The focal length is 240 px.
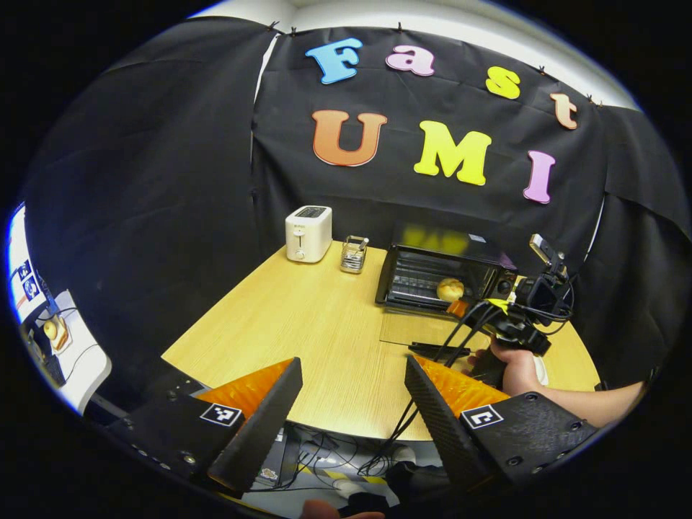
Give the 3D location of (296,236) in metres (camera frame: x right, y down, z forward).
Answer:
(-0.146, -0.079, 0.666)

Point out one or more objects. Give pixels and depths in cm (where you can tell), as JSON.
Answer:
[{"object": "round wooden table", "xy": [305, 324], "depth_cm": 47.0}, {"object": "small wire holder", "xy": [354, 254]}, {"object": "white toaster", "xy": [308, 233], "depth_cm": 66.3}, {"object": "round bread bun", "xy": [450, 290], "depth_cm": 50.5}]

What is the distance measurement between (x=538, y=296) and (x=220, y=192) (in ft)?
3.169

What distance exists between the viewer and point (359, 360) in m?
0.395

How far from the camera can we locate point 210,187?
2.293ft

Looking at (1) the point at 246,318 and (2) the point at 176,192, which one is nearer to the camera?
(1) the point at 246,318

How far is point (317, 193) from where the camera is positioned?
90.4 centimetres

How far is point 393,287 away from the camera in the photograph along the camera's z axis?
55.1 centimetres

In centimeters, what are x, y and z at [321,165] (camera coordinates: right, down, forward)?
(-10.4, -42.9, 85.4)

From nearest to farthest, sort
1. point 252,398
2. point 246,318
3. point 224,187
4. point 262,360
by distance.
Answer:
1. point 252,398
2. point 262,360
3. point 246,318
4. point 224,187

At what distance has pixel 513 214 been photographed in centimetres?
81.5

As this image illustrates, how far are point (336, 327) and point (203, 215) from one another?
0.659m

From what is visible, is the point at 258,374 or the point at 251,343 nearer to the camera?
the point at 258,374

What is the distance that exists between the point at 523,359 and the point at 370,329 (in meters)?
0.329

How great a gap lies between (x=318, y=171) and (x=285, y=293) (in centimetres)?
58.8

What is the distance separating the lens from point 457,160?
0.780 meters

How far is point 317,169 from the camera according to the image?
86.3 cm

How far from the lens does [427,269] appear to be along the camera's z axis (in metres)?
0.641
